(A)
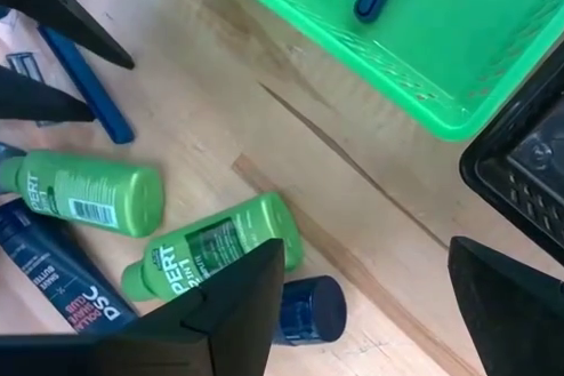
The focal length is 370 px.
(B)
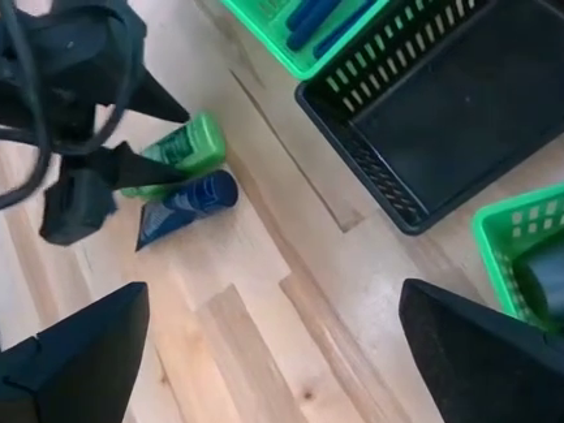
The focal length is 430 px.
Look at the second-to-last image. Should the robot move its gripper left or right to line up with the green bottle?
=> Left
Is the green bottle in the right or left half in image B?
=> Left
